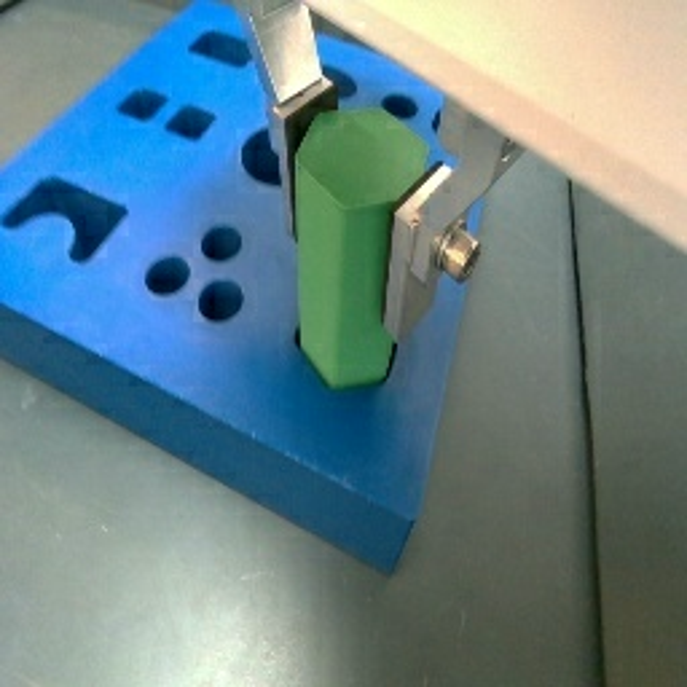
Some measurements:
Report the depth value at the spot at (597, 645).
17 centimeters
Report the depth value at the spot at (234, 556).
18 centimeters
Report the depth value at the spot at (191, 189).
21 centimeters
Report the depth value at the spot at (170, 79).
26 centimeters
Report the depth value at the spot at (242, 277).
19 centimeters
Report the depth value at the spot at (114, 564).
17 centimeters
